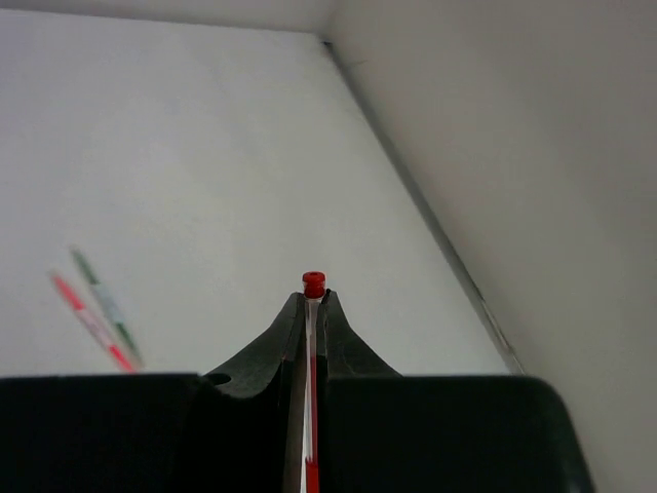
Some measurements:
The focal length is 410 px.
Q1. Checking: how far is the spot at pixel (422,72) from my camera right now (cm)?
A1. 64.3 centimetres

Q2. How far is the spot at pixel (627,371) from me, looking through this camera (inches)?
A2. 19.4 inches

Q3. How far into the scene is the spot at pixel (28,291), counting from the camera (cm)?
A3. 39.5 centimetres

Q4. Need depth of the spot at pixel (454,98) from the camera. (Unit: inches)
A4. 23.9 inches

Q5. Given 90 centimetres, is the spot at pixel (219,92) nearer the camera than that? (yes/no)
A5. yes

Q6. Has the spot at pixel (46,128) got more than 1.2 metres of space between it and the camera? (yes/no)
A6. no

